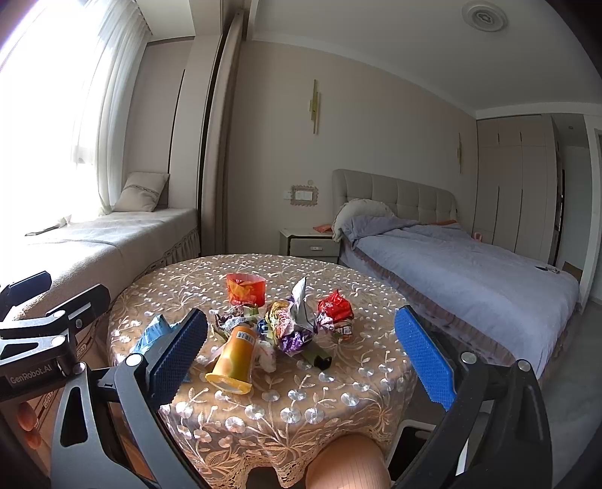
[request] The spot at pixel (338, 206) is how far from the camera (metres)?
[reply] 2.166m
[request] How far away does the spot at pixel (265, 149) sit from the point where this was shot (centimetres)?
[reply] 200.3cm
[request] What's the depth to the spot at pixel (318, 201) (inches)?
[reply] 88.6in
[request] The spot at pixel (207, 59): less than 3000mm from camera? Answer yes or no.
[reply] yes
